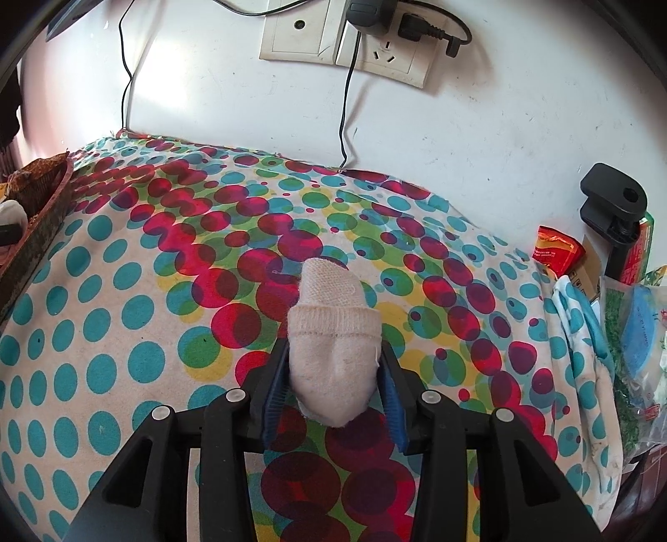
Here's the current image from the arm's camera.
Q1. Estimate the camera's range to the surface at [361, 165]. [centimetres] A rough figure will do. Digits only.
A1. 26

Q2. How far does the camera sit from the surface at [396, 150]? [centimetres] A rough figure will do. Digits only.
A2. 23

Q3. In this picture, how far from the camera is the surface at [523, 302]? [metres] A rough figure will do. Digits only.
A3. 0.19

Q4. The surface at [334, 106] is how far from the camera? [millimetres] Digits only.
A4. 214

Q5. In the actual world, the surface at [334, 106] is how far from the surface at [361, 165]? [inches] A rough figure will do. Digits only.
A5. 3

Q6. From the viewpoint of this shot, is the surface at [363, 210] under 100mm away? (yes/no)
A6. No

